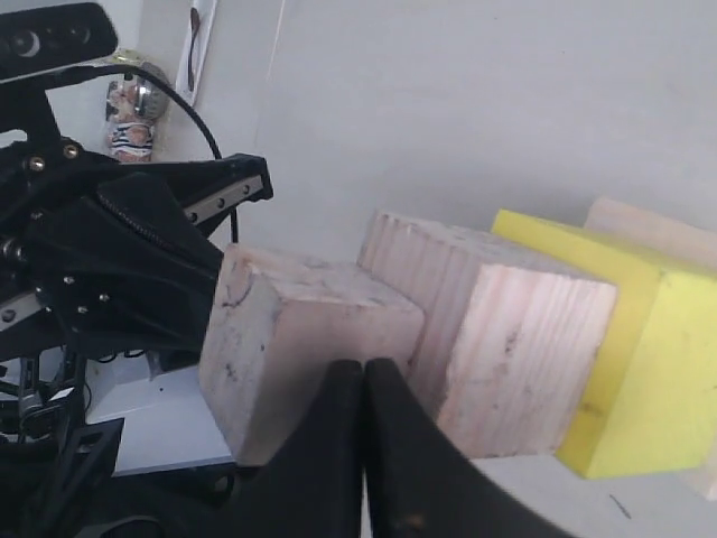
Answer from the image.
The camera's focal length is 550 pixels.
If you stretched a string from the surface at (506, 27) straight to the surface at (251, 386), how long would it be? roughly 356 millimeters
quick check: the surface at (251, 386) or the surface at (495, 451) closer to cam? Looks like the surface at (251, 386).
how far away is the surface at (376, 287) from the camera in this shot Its depth is about 139 millimeters.
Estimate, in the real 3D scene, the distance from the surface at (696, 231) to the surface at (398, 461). Approximately 162 millimeters.
